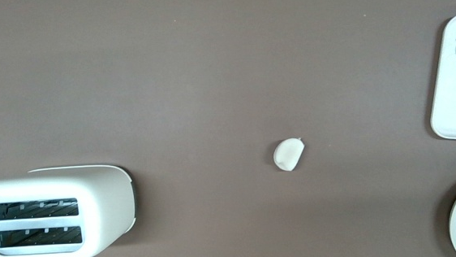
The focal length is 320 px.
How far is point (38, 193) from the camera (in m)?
0.468
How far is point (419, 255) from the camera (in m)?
0.615
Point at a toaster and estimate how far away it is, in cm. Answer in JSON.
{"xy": [46, 224], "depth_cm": 48.9}
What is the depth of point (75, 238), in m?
0.494
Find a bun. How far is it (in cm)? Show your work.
Location: (287, 154)
Edges: (280, 169), (294, 138)
Size in pixels = sqrt((294 - 280)^2 + (169 - 138)^2) = 34 px
Actual size ≈ 6.3 cm
Depth = focal length * actual size / size in pixels = 320 * 6.3 / 34 = 59.3 cm
